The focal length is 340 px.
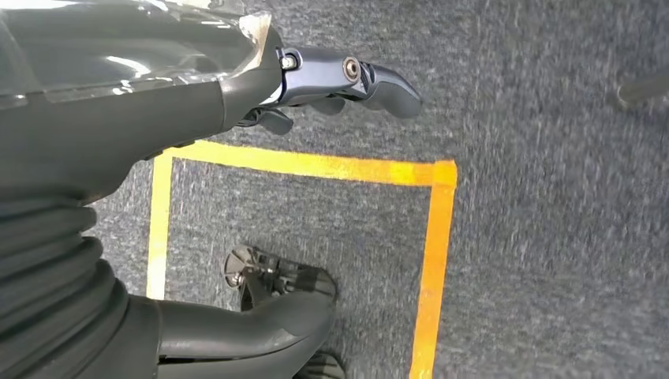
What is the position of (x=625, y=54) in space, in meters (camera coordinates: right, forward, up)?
(0.552, 0.642, 0.265)

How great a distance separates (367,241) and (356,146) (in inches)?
7.88

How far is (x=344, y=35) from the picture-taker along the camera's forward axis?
0.688m

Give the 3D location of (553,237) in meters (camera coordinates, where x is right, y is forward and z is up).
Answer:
(0.439, 0.680, -0.090)

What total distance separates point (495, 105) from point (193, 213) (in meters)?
0.671

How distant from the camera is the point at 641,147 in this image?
2.142 feet

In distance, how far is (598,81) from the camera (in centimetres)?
65.2

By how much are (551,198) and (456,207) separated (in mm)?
187

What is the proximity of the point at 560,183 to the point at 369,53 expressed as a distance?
1.521ft

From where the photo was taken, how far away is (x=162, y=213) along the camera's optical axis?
0.742m

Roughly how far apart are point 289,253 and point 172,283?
27.4 cm

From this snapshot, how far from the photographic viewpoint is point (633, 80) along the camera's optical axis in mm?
643

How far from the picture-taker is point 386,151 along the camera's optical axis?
2.302 feet

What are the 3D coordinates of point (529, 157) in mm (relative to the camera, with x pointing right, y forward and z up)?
(387, 675, 71)

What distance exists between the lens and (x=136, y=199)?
2.448 feet

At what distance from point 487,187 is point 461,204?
0.203 feet

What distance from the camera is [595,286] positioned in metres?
0.675

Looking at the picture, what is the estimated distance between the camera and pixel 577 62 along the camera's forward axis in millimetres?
654
